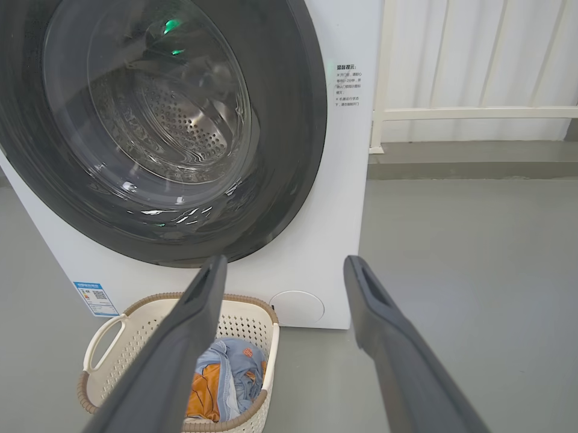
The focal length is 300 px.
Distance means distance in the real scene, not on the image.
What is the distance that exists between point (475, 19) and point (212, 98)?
3.425 ft

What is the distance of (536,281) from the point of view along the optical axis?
26.97 inches

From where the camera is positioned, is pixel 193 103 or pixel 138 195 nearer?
pixel 193 103

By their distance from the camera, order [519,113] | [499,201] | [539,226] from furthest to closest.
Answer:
[519,113], [499,201], [539,226]

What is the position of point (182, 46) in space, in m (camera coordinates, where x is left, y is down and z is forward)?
(0.131, -0.210, 0.356)

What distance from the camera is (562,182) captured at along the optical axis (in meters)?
1.057

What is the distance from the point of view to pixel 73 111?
40.7cm

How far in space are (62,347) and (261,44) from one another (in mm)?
704

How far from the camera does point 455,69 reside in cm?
106.6

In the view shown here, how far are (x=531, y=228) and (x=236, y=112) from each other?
889 millimetres

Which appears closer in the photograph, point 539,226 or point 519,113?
point 539,226

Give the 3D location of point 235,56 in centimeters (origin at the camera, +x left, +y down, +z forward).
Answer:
(6.0, -17.9, 32.7)

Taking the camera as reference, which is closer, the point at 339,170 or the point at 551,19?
the point at 339,170

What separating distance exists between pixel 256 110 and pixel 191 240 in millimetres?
218

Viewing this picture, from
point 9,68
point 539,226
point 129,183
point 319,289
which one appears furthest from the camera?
point 539,226

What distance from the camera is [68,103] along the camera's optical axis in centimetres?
39.9

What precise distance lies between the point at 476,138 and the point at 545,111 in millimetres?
239

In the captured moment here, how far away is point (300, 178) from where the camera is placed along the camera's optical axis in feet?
1.194

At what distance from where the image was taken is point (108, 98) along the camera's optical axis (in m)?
0.410

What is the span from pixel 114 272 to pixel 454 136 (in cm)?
132.4

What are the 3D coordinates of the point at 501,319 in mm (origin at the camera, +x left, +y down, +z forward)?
(-425, 206, 605)

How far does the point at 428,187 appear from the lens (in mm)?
1075

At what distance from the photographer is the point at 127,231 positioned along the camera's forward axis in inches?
17.78
